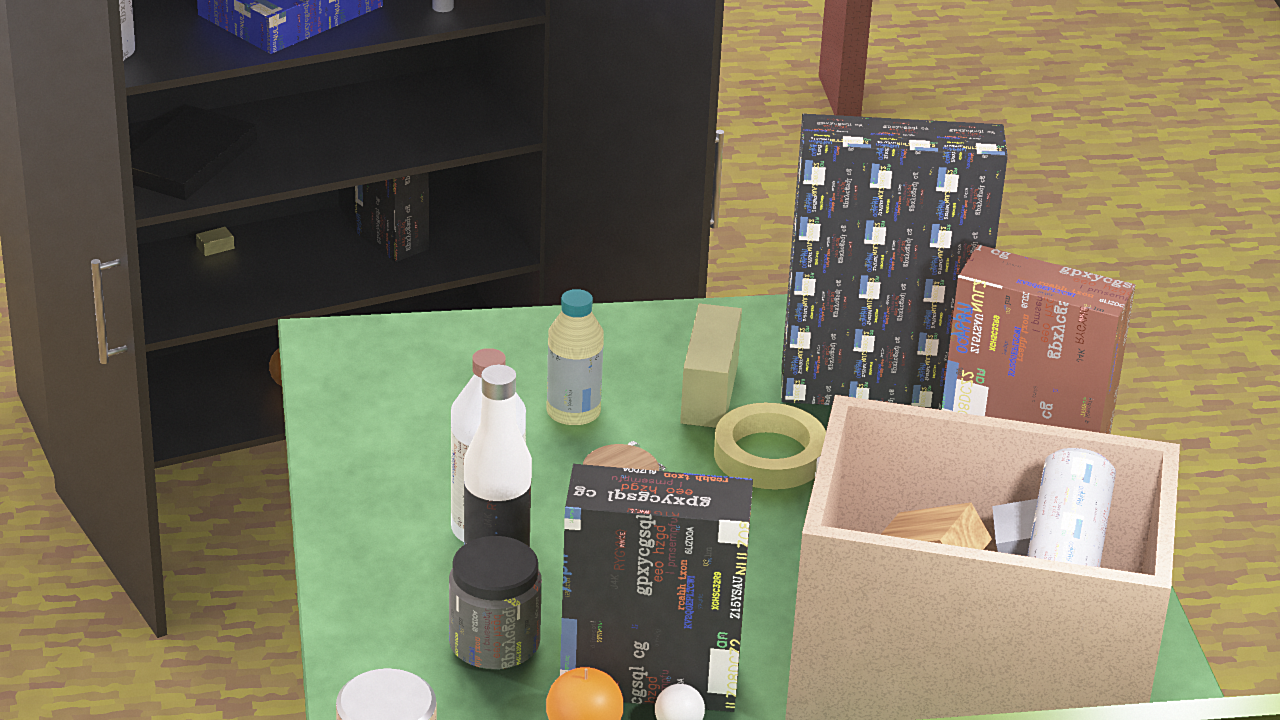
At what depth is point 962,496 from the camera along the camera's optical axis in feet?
8.114

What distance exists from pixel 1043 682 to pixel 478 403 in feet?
1.872

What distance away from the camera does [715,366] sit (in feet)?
9.015

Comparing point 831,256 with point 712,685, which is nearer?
point 712,685

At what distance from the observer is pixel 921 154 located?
8.688 feet

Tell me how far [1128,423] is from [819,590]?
1981 mm

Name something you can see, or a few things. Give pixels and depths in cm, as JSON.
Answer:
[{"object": "bottle", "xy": [575, 361], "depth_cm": 273.1}]

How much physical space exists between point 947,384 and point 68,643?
4.989 ft

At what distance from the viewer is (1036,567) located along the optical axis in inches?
89.29

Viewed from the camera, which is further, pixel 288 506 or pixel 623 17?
pixel 288 506

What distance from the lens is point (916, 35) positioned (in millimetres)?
5198

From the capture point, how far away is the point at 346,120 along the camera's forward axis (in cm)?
402.9

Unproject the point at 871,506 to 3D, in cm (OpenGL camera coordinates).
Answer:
(20.7, -13.1, -249.9)

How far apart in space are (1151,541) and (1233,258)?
2.301 metres

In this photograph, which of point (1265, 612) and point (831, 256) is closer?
point (831, 256)

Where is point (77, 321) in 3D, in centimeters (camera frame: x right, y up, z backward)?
(-73.1, 5.0, -364.1)

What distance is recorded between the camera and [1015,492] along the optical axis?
8.070 feet

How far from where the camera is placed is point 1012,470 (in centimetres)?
244.7
